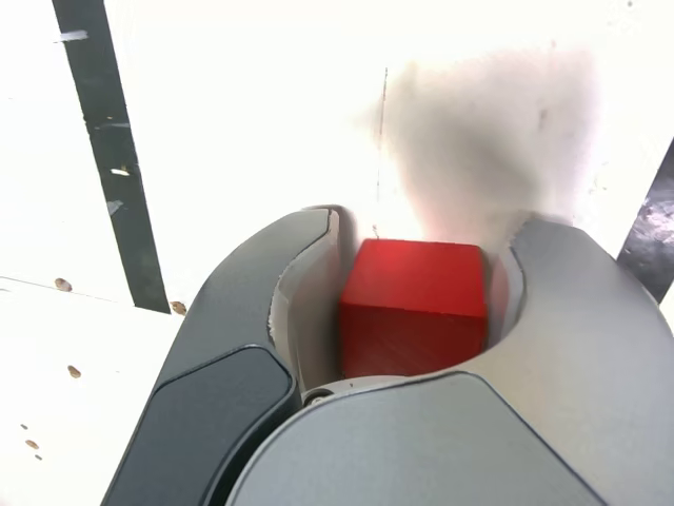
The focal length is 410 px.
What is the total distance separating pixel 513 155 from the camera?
4.75 inches

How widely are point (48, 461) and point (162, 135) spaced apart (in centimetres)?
29.6

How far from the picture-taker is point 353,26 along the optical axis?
0.115 m

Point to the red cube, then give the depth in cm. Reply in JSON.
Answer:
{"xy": [413, 306], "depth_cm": 11.2}

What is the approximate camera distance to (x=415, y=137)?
4.94 inches

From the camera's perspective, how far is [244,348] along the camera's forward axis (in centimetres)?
7.5

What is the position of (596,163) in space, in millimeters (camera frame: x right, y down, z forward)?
(75, -26, 116)

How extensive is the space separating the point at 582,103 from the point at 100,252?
0.192 metres

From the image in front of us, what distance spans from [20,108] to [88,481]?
27.9cm

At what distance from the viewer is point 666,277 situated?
4.97 inches

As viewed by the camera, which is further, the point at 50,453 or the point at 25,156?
the point at 50,453

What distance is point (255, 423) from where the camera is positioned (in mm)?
63

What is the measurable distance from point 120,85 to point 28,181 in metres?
0.070

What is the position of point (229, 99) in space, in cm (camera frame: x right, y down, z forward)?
(-3.4, -5.0, 13.4)

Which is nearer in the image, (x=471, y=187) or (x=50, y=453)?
(x=471, y=187)

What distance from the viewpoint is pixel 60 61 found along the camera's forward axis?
0.143m

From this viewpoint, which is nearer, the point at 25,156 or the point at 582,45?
the point at 582,45

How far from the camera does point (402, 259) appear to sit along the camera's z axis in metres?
0.131
